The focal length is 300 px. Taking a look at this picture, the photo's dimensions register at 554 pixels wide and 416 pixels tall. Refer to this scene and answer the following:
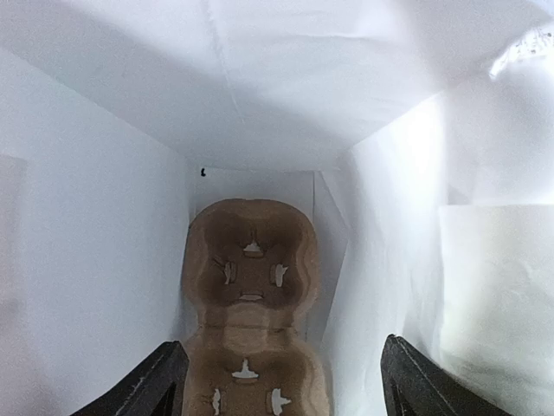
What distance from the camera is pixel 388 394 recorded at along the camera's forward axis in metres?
0.087

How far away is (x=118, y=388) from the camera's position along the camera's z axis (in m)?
0.060

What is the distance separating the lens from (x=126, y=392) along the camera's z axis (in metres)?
0.060

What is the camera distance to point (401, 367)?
0.259ft

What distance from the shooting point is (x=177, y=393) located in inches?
3.51

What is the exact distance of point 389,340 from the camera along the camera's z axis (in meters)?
0.094
